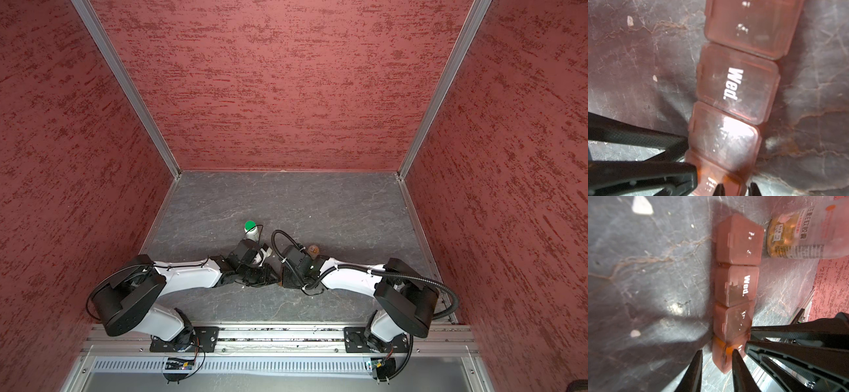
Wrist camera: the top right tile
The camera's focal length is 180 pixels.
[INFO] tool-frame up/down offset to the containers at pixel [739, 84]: up 6 cm
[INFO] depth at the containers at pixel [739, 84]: 8 cm
